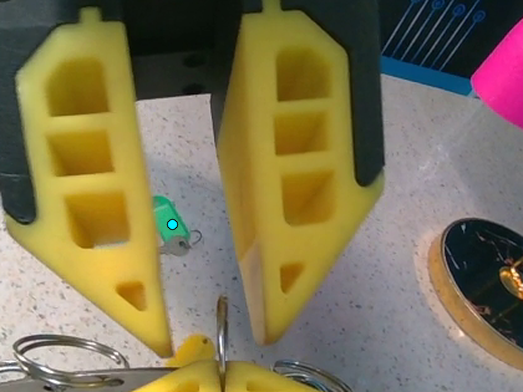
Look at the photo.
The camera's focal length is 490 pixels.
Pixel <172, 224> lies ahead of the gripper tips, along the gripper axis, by 27 cm.
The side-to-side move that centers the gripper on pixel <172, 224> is 4 cm to the left.
